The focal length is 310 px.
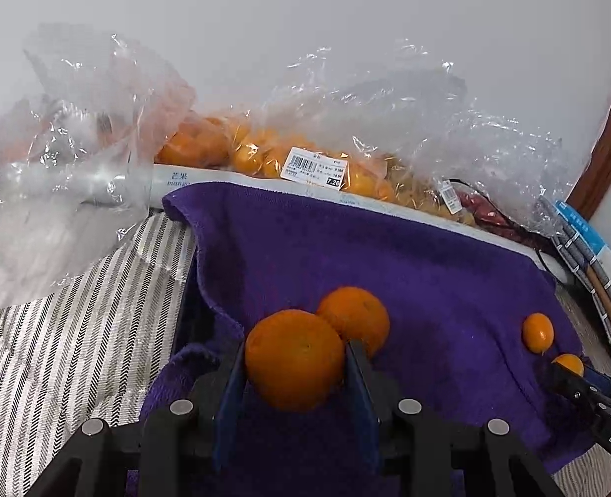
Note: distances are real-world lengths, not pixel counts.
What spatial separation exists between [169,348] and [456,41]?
1.483 ft

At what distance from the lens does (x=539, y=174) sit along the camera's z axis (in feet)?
1.136

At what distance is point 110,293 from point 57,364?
0.186 ft

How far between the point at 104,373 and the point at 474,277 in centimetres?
29.5

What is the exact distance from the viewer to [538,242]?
34.4 cm

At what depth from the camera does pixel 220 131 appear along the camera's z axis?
0.289 m

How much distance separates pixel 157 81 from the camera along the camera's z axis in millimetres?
191

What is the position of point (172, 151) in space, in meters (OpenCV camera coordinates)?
(-0.115, -0.087, 0.240)

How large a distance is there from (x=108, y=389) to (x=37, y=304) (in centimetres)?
7.9

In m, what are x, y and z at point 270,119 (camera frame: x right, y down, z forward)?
(-0.035, -0.135, 0.296)

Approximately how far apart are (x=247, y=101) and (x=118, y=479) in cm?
33.4

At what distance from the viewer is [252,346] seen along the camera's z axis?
10.5 cm

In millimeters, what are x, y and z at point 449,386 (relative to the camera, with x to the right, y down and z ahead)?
(94, 86, 166)

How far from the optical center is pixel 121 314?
149mm

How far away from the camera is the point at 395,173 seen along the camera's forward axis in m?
0.318

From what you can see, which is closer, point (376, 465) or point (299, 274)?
point (376, 465)

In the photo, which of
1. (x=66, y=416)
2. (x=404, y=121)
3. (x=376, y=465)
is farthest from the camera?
(x=404, y=121)

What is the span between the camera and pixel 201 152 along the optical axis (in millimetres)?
268

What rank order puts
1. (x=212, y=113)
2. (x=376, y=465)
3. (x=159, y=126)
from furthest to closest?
(x=212, y=113), (x=159, y=126), (x=376, y=465)

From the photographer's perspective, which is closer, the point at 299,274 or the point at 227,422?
the point at 227,422

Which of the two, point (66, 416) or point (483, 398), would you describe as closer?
point (66, 416)

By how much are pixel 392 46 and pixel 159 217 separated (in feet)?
1.054

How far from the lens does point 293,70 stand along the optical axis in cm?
30.1
